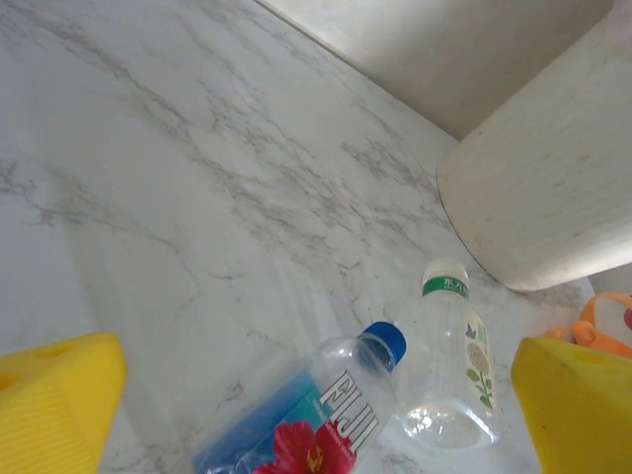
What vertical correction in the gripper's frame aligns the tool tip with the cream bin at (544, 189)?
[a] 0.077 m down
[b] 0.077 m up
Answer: a
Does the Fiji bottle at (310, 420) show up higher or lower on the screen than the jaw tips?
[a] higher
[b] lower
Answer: b
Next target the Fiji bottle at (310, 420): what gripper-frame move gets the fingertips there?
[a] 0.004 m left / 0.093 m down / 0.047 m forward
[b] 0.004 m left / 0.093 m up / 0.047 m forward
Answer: a
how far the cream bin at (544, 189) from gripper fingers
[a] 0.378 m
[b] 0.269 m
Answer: a
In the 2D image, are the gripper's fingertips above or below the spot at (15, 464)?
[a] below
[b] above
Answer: b
